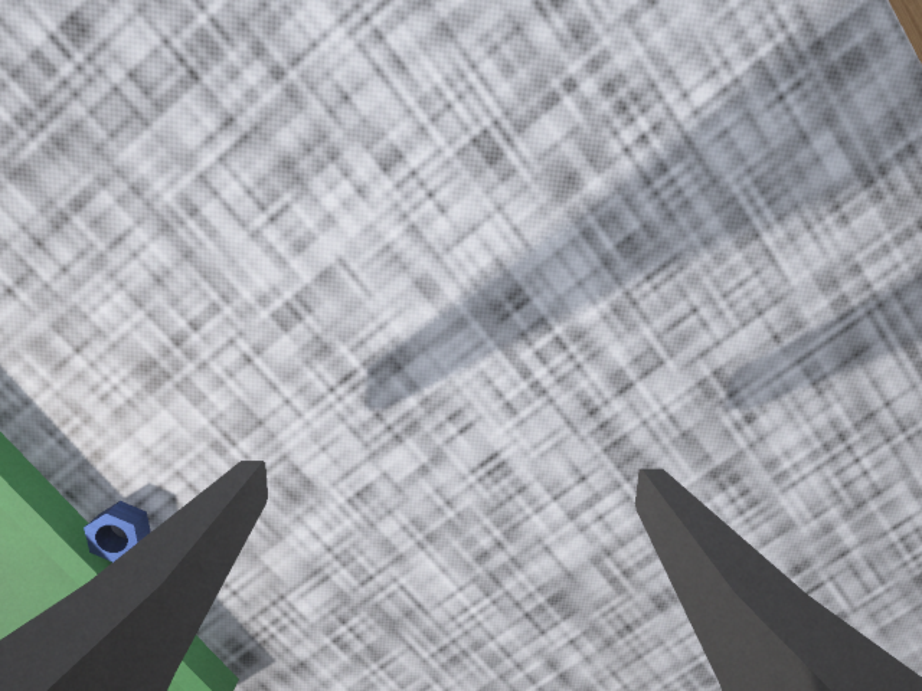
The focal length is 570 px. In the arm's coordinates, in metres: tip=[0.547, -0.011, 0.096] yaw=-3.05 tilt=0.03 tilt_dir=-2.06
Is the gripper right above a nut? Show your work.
Nut: pixel (108, 539)
Going straight down, the gripper lands at: (451, 447)
Offset right in the image ≈ -0.114 m
Offset up in the image ≈ -0.034 m
Image right, in the arm's axes = (cos(yaw), sin(yaw)) = (cos(-3.05), sin(-3.05)) = (-0.996, -0.091)
Image up, in the arm's axes = (-sin(yaw), cos(yaw)) = (0.091, -0.996)
Move = offset right · image right + offset up · image up = -0.114 · (-0.996, -0.091) + (-0.034) · (0.091, -0.996) = (0.110, 0.044) m
New position = tip + move = (0.547, -0.011) + (0.110, 0.044) = (0.657, 0.033) m
Length of the move = √(0.110² + 0.044²) = 0.118 m
Lined up (within 0.02 m)? 0.118 ≥ 0.02, so no
